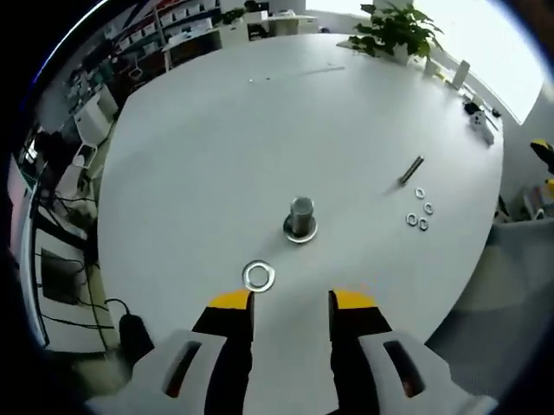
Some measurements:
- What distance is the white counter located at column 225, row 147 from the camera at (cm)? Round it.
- Roughly 27 cm from the viewpoint.
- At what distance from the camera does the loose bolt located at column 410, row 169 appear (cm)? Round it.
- 20 cm or so.
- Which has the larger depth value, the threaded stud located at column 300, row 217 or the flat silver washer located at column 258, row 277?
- Probably the flat silver washer.
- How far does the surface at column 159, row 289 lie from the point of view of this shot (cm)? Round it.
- I'd estimate 18 cm.
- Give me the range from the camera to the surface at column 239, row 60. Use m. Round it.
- Looks like 0.46 m.
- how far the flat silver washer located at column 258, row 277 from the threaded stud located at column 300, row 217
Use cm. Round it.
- About 9 cm apart.
